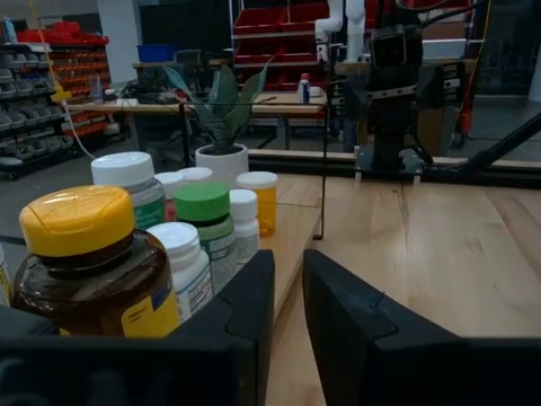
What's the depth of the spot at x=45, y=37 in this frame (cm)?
361.2 cm, roughly.

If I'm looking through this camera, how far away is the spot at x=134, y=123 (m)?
3.111 m, roughly.

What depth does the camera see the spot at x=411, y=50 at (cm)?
51.4 cm.

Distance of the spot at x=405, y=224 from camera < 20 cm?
No.

